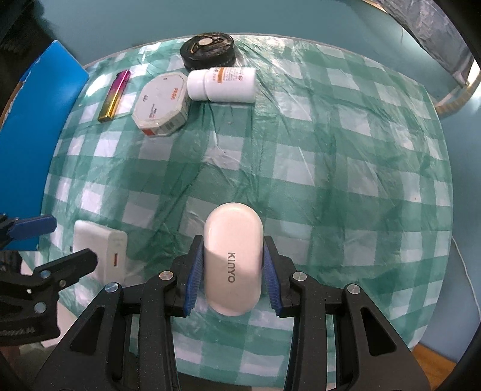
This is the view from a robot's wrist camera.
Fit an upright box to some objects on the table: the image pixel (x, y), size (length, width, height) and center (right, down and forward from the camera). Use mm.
1. white pill bottle: [223, 84]; [56, 25, 31]; [-15, -89, 139] mm

